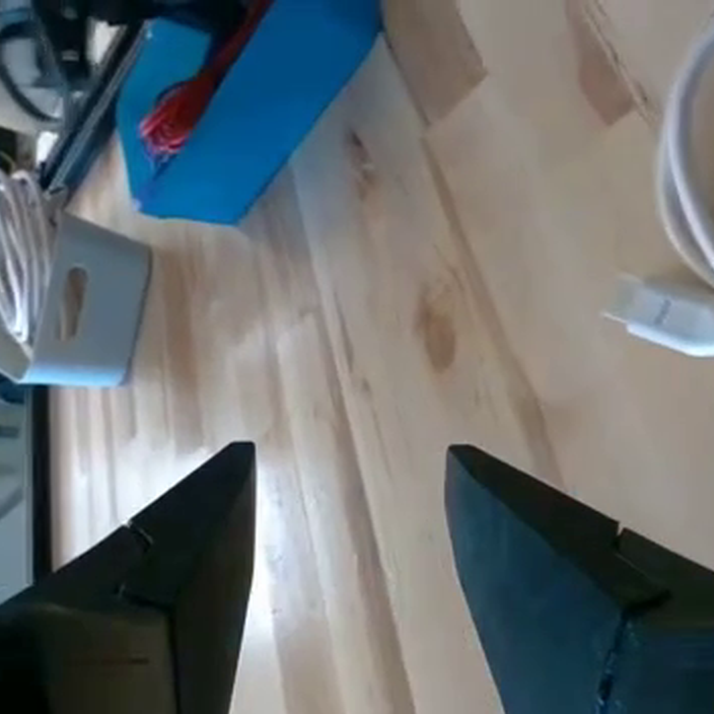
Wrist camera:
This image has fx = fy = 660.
Distance from the fingertips to the blue bin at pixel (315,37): 13 in.
